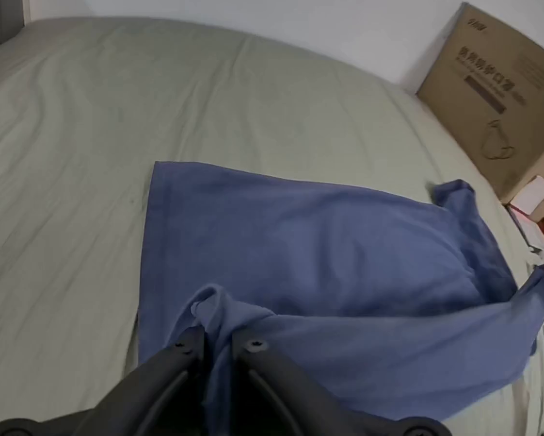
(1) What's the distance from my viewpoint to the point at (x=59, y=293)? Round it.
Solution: 6 inches.
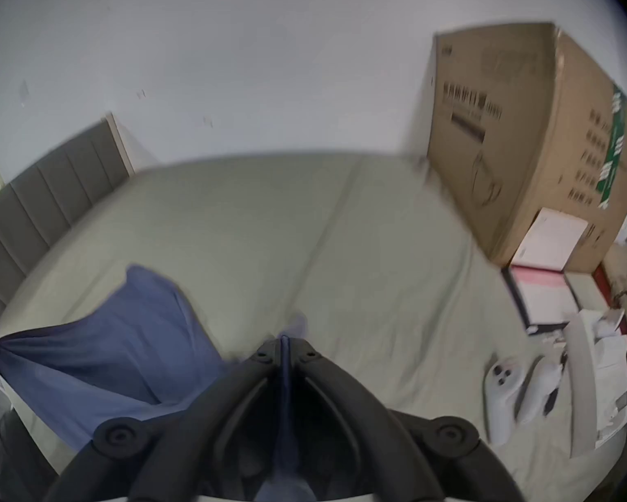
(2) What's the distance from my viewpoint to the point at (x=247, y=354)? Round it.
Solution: 12 inches.
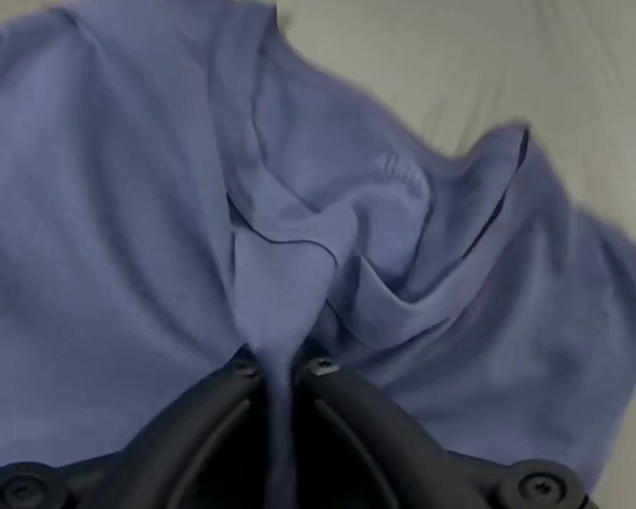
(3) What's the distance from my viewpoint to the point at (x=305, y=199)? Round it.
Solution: 5 inches.
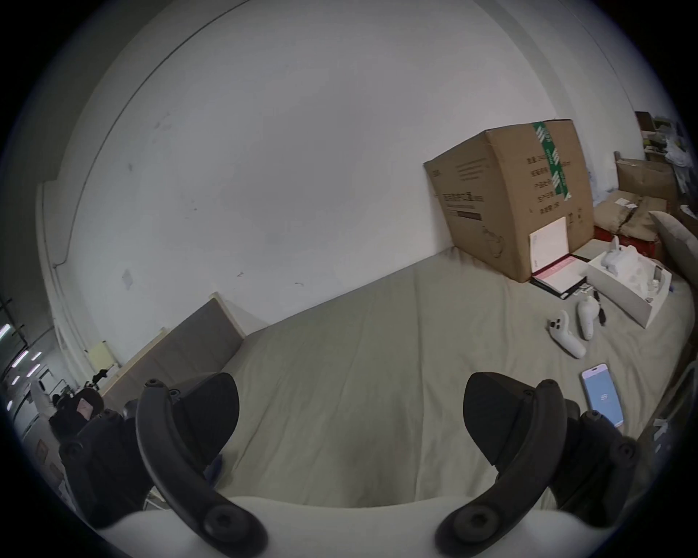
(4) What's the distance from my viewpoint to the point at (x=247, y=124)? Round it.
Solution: 35 inches.
